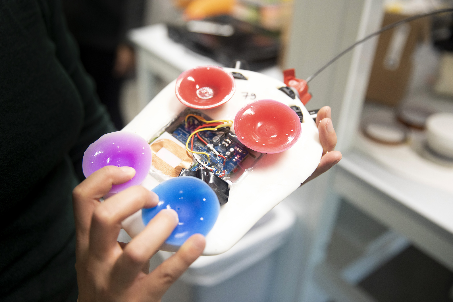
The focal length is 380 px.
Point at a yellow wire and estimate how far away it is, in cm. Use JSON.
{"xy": [205, 121], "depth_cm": 44.8}
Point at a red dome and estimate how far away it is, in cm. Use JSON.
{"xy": [267, 126], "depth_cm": 42.8}
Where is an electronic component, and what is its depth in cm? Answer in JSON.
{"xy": [211, 145], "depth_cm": 43.9}
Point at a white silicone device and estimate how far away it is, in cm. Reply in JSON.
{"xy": [254, 178], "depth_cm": 41.6}
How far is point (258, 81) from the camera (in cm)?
46.5
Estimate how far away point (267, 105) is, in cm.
42.9
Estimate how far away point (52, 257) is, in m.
0.475
